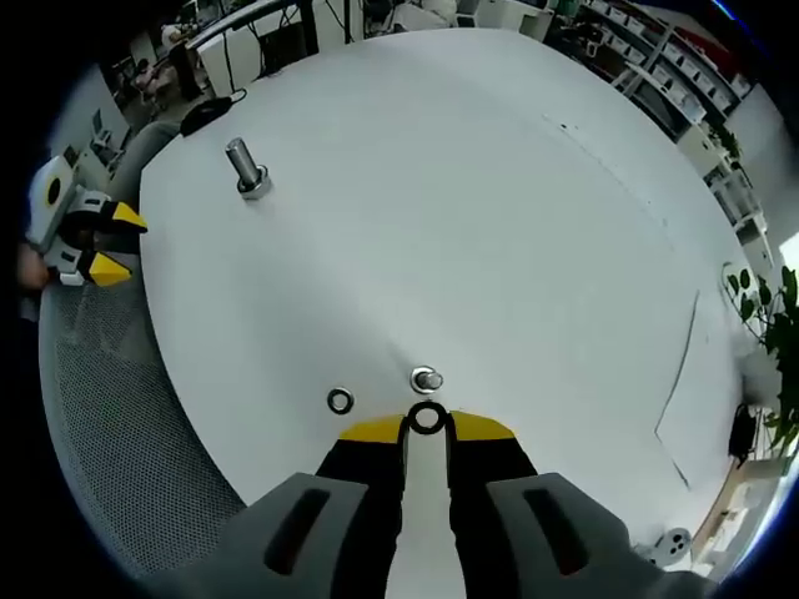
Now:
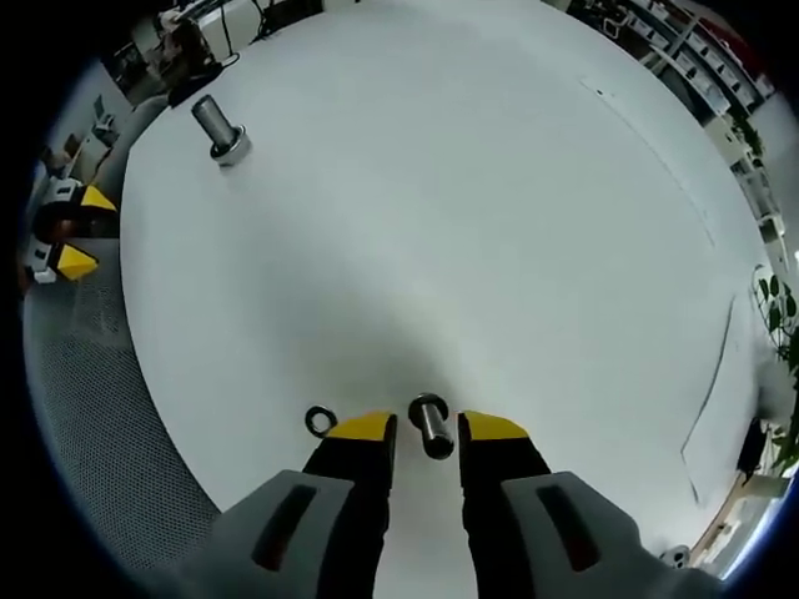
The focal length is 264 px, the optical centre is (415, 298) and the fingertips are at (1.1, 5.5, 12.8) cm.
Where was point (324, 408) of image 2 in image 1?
[343, 390]
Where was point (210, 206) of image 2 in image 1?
[238, 235]
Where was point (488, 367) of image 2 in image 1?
[465, 373]
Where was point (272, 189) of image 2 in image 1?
[295, 224]
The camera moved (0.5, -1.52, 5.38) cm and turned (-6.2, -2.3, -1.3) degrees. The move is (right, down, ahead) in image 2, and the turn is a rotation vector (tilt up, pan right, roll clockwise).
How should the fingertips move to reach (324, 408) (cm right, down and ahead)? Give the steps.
In image 1: (343, 390)
Lens distortion: too large to triangulate
Depth ~ 13.1 cm
Right of the camera ~ -5.1 cm
Down from the camera ~ 6.1 cm
Offset = (right, down, depth) - fingertips = (-5.1, 6.1, 13.1) - (1.1, 5.5, 12.8) = (-6.2, 0.6, 0.3) cm
Is that point where the fingertips would close? no
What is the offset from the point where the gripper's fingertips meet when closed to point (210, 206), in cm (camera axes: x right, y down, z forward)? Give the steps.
In image 1: (238, 235)
Lens distortion: too large to triangulate
Depth ~ 15.4 cm
Right of the camera ~ -16.4 cm
Down from the camera ~ -7.4 cm
Offset = (right, down, depth) - fingertips = (-16.4, -7.4, 15.4) - (1.1, 5.5, 12.8) = (-17.5, -12.9, 2.6) cm
Is that point where the fingertips would close? no
